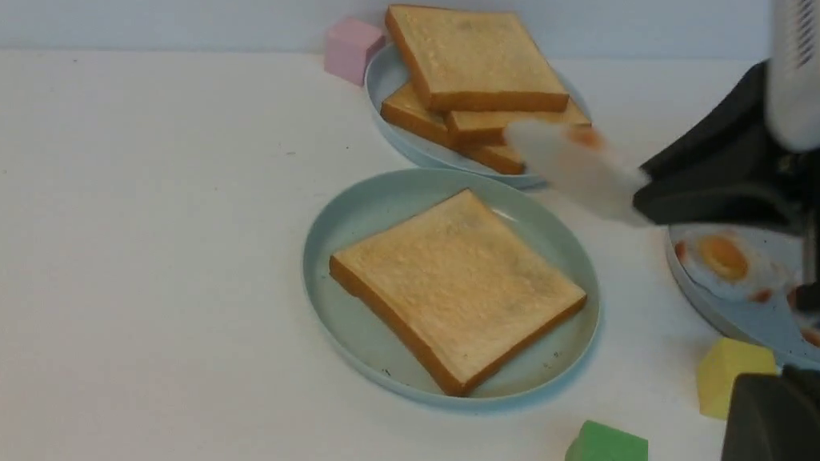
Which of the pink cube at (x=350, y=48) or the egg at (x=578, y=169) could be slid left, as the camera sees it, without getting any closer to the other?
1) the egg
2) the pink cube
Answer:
2
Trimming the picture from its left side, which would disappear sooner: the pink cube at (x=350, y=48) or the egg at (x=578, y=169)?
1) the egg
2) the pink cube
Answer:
2
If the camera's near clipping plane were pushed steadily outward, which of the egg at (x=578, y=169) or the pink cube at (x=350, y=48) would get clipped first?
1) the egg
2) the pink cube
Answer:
1
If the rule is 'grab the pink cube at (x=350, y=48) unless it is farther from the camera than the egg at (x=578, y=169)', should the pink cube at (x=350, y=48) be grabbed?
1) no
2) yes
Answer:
1
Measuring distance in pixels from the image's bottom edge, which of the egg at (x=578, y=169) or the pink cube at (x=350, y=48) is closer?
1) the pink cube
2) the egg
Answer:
2
